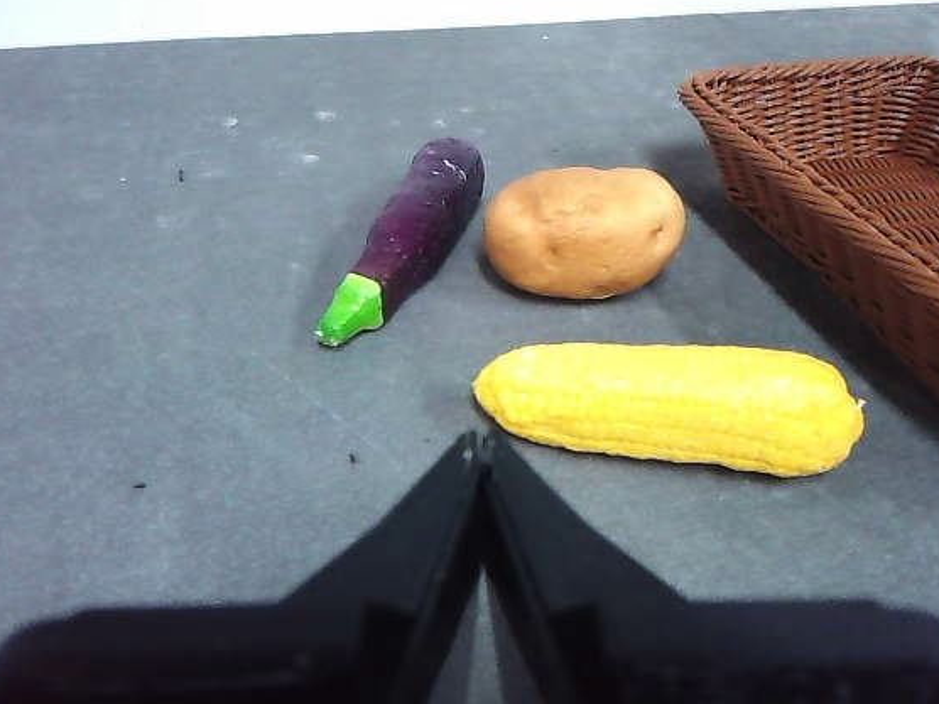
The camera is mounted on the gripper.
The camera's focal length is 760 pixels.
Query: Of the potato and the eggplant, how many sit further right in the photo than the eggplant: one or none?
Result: One.
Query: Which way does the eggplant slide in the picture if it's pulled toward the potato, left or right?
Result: Right.
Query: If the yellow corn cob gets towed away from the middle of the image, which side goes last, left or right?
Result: Left.
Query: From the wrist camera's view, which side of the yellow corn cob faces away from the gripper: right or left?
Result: Right.
